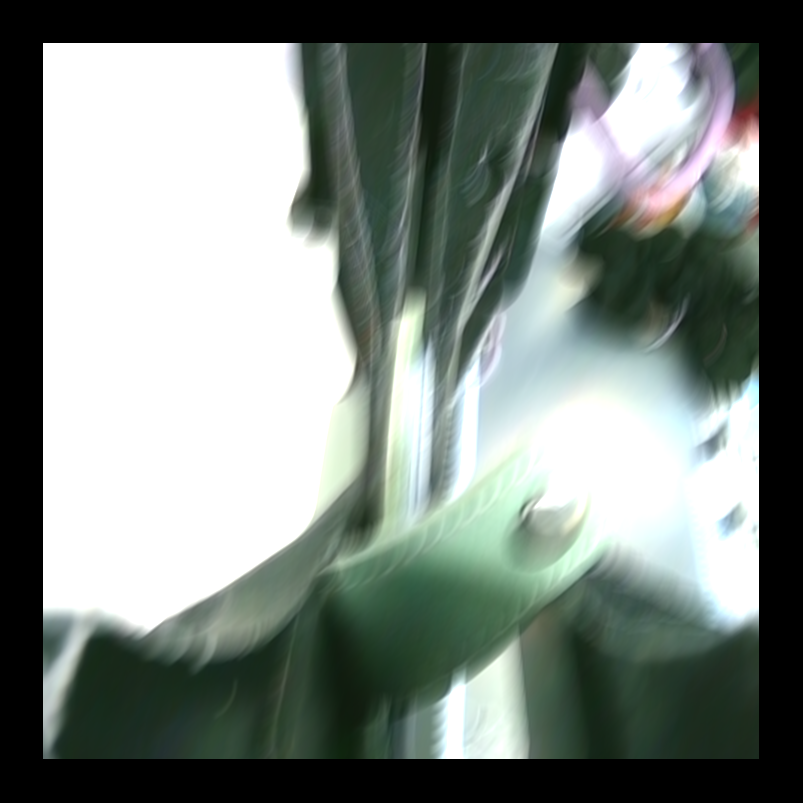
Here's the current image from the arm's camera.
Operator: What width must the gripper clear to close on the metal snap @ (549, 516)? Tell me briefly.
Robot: I'd say 1.1 cm.
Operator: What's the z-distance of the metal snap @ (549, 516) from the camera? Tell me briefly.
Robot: It's roughly 8.6 cm from the lens.
